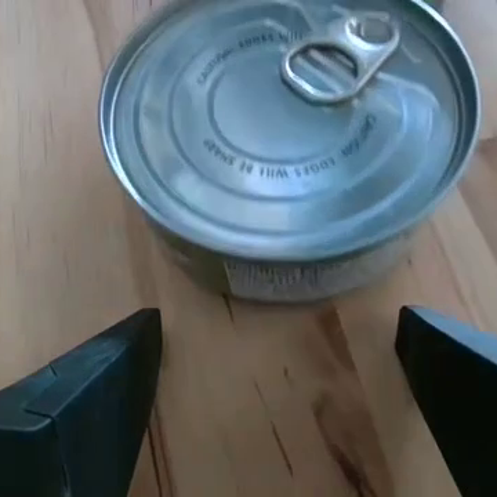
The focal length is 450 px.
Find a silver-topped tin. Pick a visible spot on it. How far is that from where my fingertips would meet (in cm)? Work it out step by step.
Where the fingertips would meet: at (288, 326), depth: about 10.9 cm
Silver-topped tin: at (291, 144), depth: about 8.4 cm
Forward = object depth - fingertip depth = 8.4 - 10.9 = -2.5 cm
Right of the fingertips: about -0.2 cm
Down from the fingertips: about -3.8 cm
Distance = sqrt(forward^2 + right^2 + down^2) = sqrt((-2.5)^2 + (-0.2)^2 + (-3.8)^2) = 4.6 cm
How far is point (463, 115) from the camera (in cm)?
8.4
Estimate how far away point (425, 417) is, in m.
0.092
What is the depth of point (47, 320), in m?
0.101
